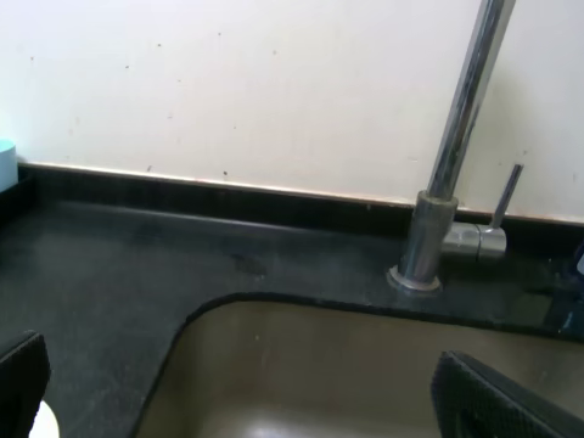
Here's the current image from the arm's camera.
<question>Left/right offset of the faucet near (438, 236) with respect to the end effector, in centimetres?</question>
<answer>16.8 centimetres to the right</answer>
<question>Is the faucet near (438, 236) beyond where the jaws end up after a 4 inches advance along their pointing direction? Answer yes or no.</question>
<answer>yes</answer>
